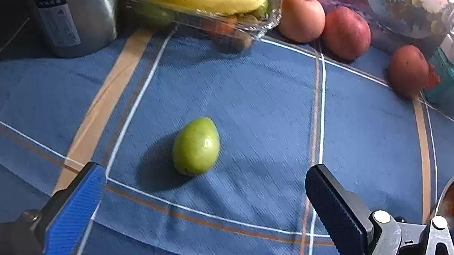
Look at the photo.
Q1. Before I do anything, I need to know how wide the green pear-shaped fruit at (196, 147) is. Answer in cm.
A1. 3.9cm

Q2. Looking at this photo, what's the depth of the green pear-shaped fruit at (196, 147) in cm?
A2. 19.0cm

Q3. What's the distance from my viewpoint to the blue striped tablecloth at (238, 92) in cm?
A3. 26.1cm

